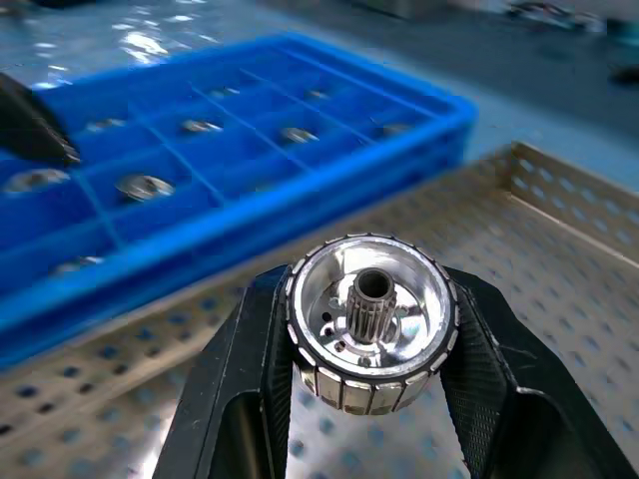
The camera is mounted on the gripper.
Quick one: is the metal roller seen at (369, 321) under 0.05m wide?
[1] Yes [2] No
[1] Yes
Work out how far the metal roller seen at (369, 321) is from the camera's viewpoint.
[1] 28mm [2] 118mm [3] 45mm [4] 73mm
[4] 73mm
